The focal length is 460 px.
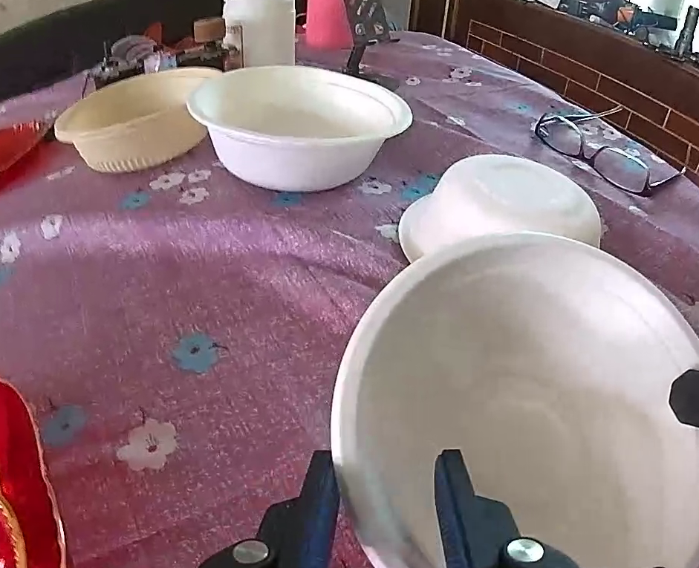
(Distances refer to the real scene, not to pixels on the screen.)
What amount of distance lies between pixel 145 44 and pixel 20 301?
0.353 metres

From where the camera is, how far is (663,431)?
0.126m

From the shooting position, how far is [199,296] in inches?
8.77

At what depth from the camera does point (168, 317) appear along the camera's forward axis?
8.33 inches

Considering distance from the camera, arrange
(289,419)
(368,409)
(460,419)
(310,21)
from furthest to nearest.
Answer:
1. (310,21)
2. (289,419)
3. (460,419)
4. (368,409)

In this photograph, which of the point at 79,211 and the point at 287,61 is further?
the point at 287,61

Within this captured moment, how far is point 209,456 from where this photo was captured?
158 millimetres

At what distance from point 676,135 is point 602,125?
1.932ft

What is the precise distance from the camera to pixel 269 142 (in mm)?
245

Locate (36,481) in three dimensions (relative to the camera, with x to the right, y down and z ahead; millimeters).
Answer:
(-96, 54, 103)

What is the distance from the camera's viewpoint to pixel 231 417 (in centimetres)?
17.1

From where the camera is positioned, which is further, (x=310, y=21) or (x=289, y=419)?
(x=310, y=21)

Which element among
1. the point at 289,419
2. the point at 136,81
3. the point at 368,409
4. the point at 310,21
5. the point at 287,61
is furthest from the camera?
the point at 310,21

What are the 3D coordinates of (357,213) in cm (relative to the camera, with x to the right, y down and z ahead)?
(0.5, -4.4, 28.3)

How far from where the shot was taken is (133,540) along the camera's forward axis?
12.9 centimetres

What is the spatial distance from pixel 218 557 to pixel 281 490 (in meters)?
0.081

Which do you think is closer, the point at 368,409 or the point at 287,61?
the point at 368,409

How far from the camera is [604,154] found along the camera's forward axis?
36.1cm

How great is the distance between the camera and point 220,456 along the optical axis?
157mm

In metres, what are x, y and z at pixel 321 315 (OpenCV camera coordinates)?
(-0.013, 0.015, 0.213)

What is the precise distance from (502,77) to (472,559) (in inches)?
22.61

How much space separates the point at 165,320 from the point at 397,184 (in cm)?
18.2

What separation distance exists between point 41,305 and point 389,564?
0.759 ft
